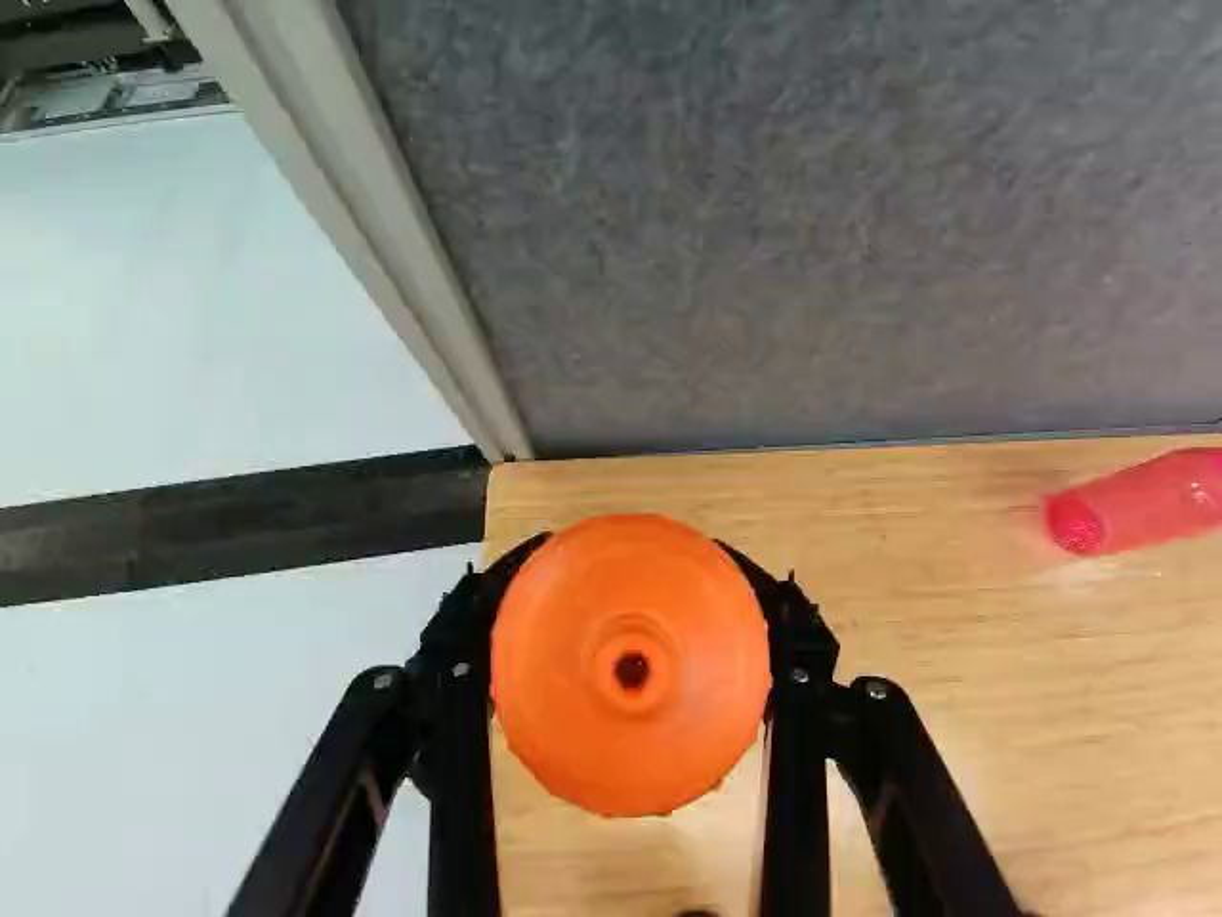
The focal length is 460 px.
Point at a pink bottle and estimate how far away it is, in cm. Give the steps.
Position in the image: (1104, 516)
Opposite edges: (1129, 468), (1148, 542)
Apparent span = √((1148 − 1129)² + (542 − 468)²) = 76 px
True span ≈ 6.3 cm
Distance from the camera = focal length × true span / apparent span = 460 × 6.3 / 76 = 38.1 cm
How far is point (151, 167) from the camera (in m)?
1.535
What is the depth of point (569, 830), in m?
0.350
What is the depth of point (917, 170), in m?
0.212
